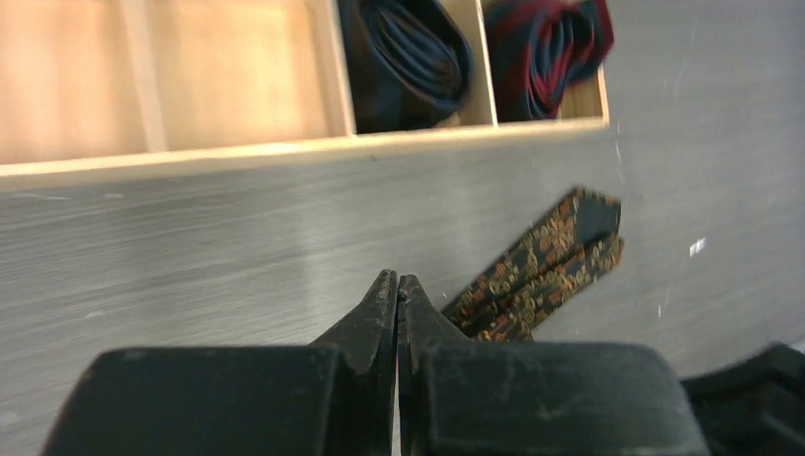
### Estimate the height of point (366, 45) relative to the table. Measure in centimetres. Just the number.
6.8

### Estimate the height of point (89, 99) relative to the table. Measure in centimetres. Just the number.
0.0

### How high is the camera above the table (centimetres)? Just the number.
29.8

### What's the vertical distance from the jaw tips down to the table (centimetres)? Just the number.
15.7

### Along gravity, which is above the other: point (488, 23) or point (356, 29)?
point (356, 29)

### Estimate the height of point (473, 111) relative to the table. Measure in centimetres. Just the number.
3.8

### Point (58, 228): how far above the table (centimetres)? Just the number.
0.0

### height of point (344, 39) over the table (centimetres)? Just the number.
5.1

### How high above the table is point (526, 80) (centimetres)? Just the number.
6.3

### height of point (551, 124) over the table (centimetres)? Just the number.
5.1

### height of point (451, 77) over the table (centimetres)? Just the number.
5.6

